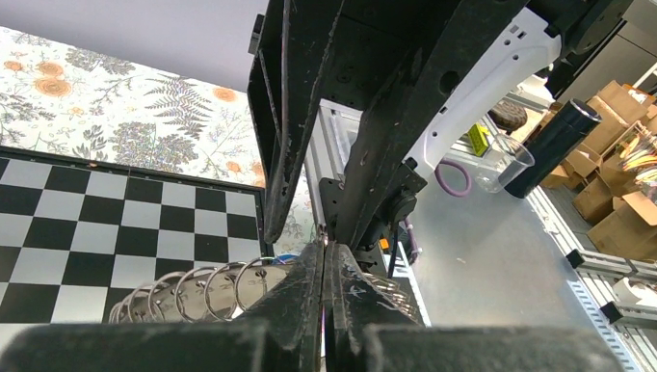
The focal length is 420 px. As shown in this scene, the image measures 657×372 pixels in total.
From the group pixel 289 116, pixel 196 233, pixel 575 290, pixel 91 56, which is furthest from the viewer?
pixel 575 290

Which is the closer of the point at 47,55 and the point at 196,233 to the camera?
the point at 196,233

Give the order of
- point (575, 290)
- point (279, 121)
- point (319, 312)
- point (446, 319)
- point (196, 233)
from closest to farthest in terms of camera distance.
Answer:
point (319, 312)
point (279, 121)
point (196, 233)
point (446, 319)
point (575, 290)

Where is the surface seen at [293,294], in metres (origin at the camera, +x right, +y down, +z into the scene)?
(-0.008, 0.024, 0.093)

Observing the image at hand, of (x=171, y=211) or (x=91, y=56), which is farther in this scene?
(x=91, y=56)

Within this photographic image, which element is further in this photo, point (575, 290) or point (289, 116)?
point (575, 290)

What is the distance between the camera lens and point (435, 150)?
17.40 inches

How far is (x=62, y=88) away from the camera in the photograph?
54.4cm

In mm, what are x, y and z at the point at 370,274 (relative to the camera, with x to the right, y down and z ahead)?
(53, 112, 520)

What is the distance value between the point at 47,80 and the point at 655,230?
3.07m

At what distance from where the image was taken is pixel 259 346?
3.6 cm

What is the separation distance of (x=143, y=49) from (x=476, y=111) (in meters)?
0.52

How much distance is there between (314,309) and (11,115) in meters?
0.55

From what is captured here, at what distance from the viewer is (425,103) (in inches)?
5.93

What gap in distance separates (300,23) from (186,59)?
0.62 meters

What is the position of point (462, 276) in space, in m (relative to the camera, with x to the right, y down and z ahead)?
(0.198, 0.133, 0.600)

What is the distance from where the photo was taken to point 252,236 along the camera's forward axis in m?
0.47

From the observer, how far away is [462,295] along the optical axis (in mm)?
570

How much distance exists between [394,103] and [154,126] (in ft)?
1.59

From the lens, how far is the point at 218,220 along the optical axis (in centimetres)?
46.5

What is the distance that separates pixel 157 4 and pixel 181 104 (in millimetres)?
153

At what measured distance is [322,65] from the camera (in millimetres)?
141

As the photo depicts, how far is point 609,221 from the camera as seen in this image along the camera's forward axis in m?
2.71
